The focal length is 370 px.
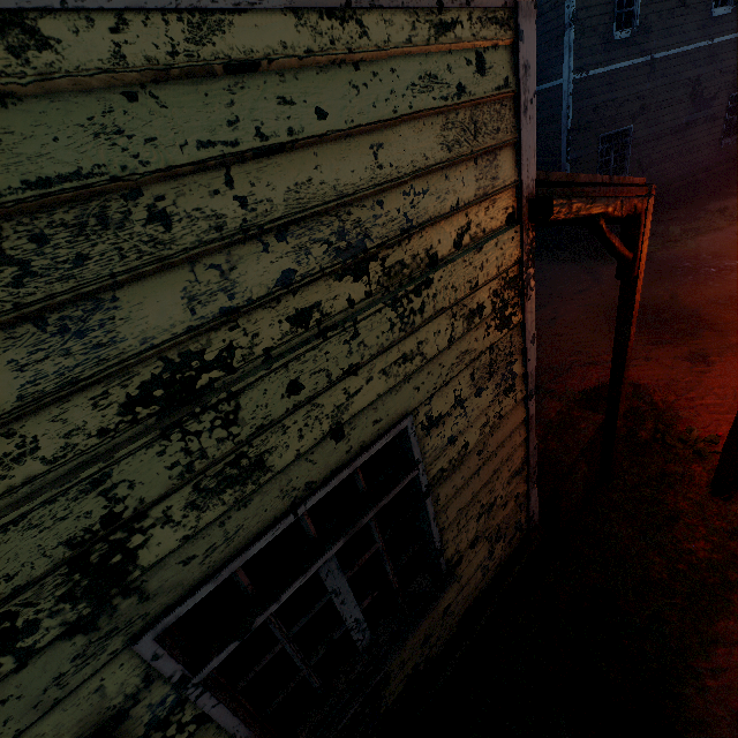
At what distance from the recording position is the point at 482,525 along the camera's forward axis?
2920mm

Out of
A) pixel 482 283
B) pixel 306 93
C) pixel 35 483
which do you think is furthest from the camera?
pixel 482 283

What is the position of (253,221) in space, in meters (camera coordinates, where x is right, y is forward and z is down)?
(-0.37, 1.18, -0.47)

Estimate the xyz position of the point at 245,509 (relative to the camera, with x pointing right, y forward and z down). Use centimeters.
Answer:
(-48, 144, 55)

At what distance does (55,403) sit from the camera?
0.98 metres

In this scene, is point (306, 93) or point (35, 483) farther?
point (306, 93)

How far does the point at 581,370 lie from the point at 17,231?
26.8 feet

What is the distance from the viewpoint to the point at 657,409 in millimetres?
5555

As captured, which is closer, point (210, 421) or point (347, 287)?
point (210, 421)

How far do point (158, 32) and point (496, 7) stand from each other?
154cm

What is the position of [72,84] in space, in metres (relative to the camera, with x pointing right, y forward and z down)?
(-0.68, 0.85, -0.65)

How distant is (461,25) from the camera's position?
1556 mm

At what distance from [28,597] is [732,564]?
5798mm

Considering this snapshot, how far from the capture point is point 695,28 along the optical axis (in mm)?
11391

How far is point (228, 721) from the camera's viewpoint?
1.59 metres

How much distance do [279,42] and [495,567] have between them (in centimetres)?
386

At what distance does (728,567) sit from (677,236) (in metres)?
11.6

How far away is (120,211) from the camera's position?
0.96m

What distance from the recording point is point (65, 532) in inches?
41.1

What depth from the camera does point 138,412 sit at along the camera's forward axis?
3.65 ft

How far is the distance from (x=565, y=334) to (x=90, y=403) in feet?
30.3

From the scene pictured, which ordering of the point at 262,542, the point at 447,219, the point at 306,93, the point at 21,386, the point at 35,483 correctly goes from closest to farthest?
the point at 21,386
the point at 35,483
the point at 306,93
the point at 262,542
the point at 447,219

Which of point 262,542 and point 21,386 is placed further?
point 262,542
